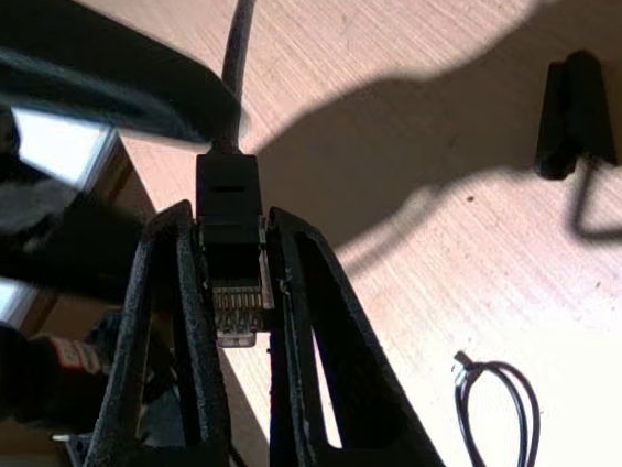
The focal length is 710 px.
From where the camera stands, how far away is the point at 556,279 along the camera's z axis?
0.379m

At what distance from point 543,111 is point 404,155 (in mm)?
94

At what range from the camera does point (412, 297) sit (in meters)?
0.435

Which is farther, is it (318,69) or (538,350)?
(318,69)

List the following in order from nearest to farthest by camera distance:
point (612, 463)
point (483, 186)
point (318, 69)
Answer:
point (612, 463) < point (483, 186) < point (318, 69)

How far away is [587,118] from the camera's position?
14.49 inches

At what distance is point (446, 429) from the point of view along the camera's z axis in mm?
405

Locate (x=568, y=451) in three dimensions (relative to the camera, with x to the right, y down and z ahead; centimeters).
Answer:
(11.8, 10.3, 36.1)

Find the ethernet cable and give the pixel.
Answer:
(232, 217)

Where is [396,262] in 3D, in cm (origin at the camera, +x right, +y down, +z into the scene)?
(4.9, 1.8, 44.7)

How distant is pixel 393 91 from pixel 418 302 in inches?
5.31

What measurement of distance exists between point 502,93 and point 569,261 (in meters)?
0.101

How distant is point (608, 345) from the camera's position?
35.7 centimetres

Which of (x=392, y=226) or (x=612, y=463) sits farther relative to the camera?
(x=392, y=226)

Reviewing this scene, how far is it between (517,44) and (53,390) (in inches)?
16.59

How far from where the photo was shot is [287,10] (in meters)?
0.556

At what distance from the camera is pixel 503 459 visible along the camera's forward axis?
0.381 m

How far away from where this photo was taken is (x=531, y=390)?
37.8cm
